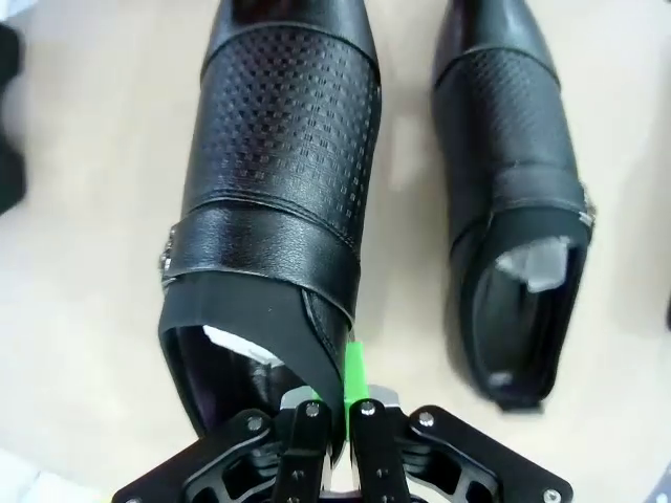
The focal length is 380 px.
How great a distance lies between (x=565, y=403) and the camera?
28.3 centimetres

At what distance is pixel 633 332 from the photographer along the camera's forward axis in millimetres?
260

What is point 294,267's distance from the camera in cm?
11.5

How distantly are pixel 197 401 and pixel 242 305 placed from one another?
0.203 feet

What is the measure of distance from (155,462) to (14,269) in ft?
0.840

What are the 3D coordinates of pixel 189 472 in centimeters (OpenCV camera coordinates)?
(-3.8, 5.5, 8.2)

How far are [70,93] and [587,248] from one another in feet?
1.246

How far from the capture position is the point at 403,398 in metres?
0.291

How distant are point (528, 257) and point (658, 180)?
6.74 inches

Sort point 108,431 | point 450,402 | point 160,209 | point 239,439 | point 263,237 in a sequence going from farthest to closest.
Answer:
point 108,431 > point 450,402 > point 160,209 > point 263,237 > point 239,439

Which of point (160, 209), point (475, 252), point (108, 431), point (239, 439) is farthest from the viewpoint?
point (108, 431)

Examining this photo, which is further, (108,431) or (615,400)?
(108,431)

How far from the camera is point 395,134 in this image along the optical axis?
236mm

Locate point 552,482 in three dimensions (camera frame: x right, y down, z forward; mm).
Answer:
(50, 51, 66)

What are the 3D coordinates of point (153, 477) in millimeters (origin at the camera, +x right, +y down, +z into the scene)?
(-47, 56, 79)

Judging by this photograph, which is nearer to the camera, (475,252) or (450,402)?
(475,252)

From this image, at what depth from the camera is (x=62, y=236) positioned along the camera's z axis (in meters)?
0.275

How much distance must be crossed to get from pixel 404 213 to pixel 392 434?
0.582ft

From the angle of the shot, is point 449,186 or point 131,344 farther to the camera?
point 131,344

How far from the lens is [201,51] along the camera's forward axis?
0.742 feet

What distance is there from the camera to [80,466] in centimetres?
36.6

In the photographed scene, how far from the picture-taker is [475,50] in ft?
0.579

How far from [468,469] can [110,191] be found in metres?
0.297
